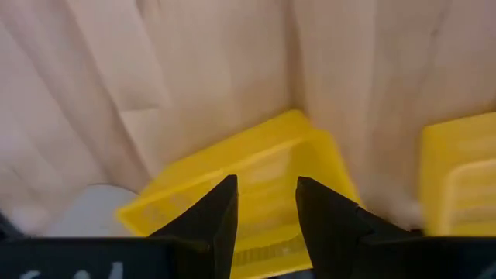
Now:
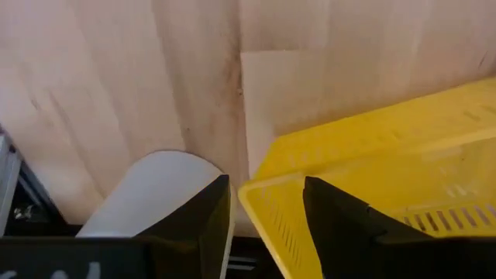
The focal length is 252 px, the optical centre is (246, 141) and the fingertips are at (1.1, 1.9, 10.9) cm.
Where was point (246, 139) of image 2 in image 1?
[146, 169]
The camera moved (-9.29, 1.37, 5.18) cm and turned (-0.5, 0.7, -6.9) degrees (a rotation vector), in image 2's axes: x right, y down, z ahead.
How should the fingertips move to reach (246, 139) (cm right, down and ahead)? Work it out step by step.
Same point in image 1: (146, 169)
Lens distortion: small
With the camera's turn undone = (146, 169) rotated by (0.5, -0.7, 6.9) degrees = (140, 154)
Shift in x = 140 - 246 = -106 px
Pixels from centre = 140 - 246 = -106 px
Depth = (focal length * move right - pixels from centre * move ahead) / shift = (252 * (-9.29) - (-106) * 5.18) / (-106) = (-2341.08 - (-549.08)) / (-106) = -1792 / (-106) = 16.9 cm
Right of the camera = (x - centre x) * depth / focal length = (246 - 246) * 16.9 / 252 = 0.0 cm
Down from the camera = (y - centre y) * depth / focal length = (139 - 141) * 16.9 / 252 = -0.1 cm
Offset = (right, down, depth) - fingertips = (0.0, -0.1, 16.9) - (1.1, 1.9, 10.9) = (-1.1, -2.0, 6.0) cm
Between the fingers? no
